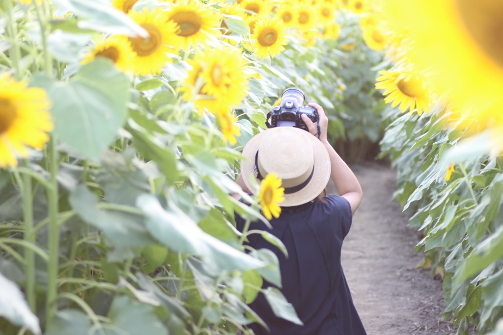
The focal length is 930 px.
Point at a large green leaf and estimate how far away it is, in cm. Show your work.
Pixel: (191, 237)
Opposite edges: (137, 204), (260, 267)
Apparent size = sqrt((260 - 137)**2 + (267 - 204)**2) = 138 px
Physical size ~ 28.2 cm
Distance = focal length * physical size / apparent size = 930 * 28.2 / 138 = 190.0 cm
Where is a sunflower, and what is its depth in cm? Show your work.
Pixel: (216, 80)
Opposite edges: (197, 109), (237, 48)
Apparent size = sqrt((237 - 197)**2 + (109 - 48)**2) = 73 px
Physical size ~ 17.0 cm
Distance = focal length * physical size / apparent size = 930 * 17.0 / 73 = 216.6 cm
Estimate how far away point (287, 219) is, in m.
2.915
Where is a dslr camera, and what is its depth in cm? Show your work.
Pixel: (292, 111)
Opposite edges: (267, 115), (315, 108)
Apparent size = sqrt((315 - 267)**2 + (115 - 108)**2) = 49 px
Physical size ~ 16.0 cm
Distance = focal length * physical size / apparent size = 930 * 16.0 / 49 = 303.7 cm
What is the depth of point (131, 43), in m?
2.151
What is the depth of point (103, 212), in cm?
193.3
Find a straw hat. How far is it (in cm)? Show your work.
Pixel: (287, 163)
Opposite edges: (244, 148), (329, 178)
Apparent size = sqrt((329 - 244)**2 + (178 - 148)**2) = 90 px
Physical size ~ 27.7 cm
Distance = focal length * physical size / apparent size = 930 * 27.7 / 90 = 286.2 cm
